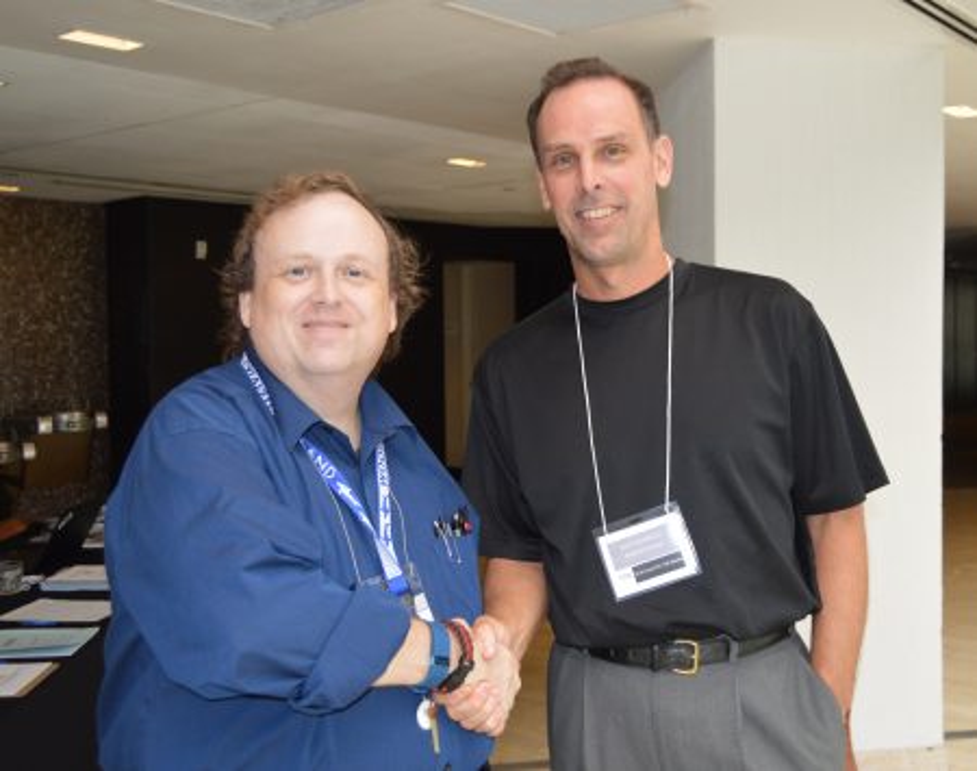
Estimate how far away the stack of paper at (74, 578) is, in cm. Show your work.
Opposite edges: (40, 584), (108, 582)
Physical size ≈ 22.1 cm
Size in pixels = √((108 - 40)² + (584 - 582)²) = 68 px
Focal length ≈ 1070 px
Depth = focal length · physical size / size in pixels = 1070 · 22.1 / 68 = 347.8 cm
